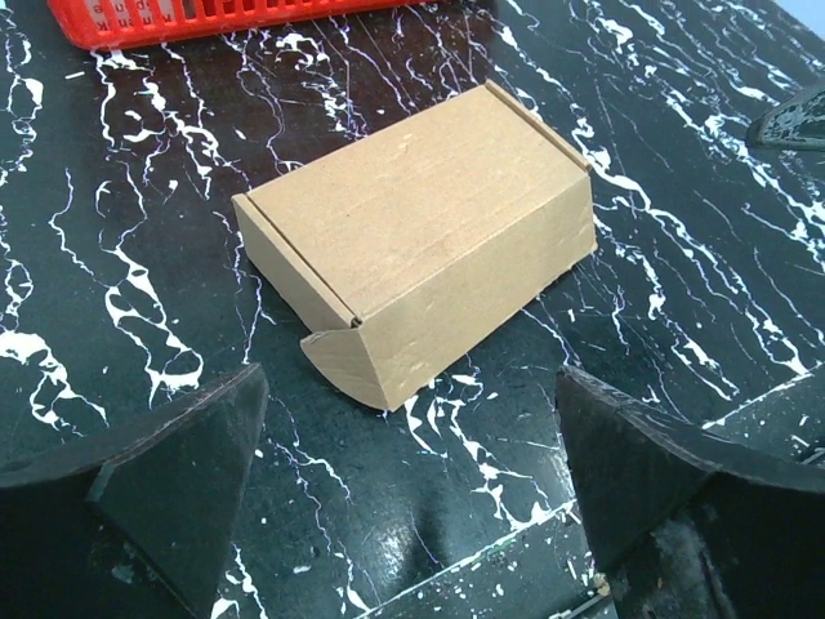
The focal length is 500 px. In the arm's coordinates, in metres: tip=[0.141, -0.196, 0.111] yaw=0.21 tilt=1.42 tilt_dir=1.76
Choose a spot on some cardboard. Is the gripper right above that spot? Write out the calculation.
Cardboard: pixel (410, 239)
Where the gripper would land: (372, 470)
Gap right in the image ≈ 0.009 m
Gap up in the image ≈ 0.098 m
Image right, in the arm's axes = (cos(yaw), sin(yaw)) = (cos(0.21), sin(0.21)) = (0.978, 0.208)
Image up, in the arm's axes = (-sin(yaw), cos(yaw)) = (-0.208, 0.978)
Move = gap right × image right + gap up × image up = 0.009 × (0.978, 0.208) + 0.098 × (-0.208, 0.978) = (-0.012, 0.098) m
New position = tip + move = (0.141, -0.196) + (-0.012, 0.098) = (0.129, -0.098) m
Length of the move = √((-0.012)² + 0.098²) = 0.099 m
Lined up (within 0.02 m)? 0.099 ≥ 0.02, so no
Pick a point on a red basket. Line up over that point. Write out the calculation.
Red basket: pixel (96, 25)
Where the gripper would land: (372, 470)
Gap right in the image ≈ -0.198 m
Gap up in the image ≈ 0.268 m
Image right, in the arm's axes = (cos(yaw), sin(yaw)) = (cos(0.21), sin(0.21)) = (0.978, 0.208)
Image up, in the arm's axes = (-sin(yaw), cos(yaw)) = (-0.208, 0.978)
Move = gap right × image right + gap up × image up = -0.198 × (0.978, 0.208) + 0.268 × (-0.208, 0.978) = (-0.249, 0.221) m
New position = tip + move = (0.141, -0.196) + (-0.249, 0.221) = (-0.108, 0.025) m
Length of the move = √((-0.249)² + 0.221²) = 0.333 m
Lined up before moving (within 0.02 m)? 0.333 ≥ 0.02, so no
